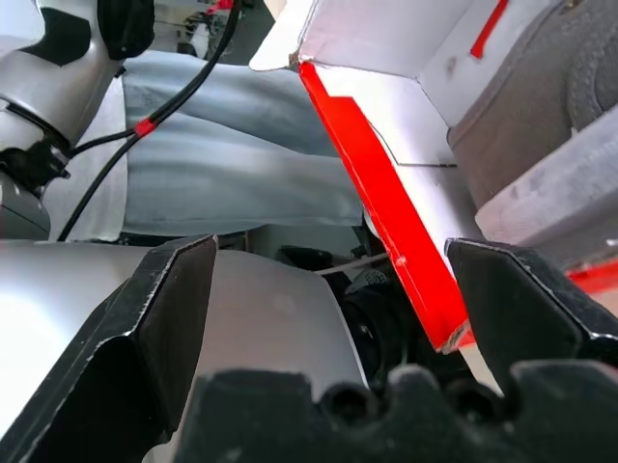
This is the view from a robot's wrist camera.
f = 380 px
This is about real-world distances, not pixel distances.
How far does the spot at <499, 294> sit from the spot at <553, 276>?
Answer: roughly 0.012m
The spot at <210, 269> — depth?
Answer: roughly 0.100m
Does the spot at <527, 268> appear closer to the camera than the spot at <100, 15> in this picture?
Answer: yes
Given 0.04m, is the spot at <152, 349> nearer the camera than that?
Answer: no
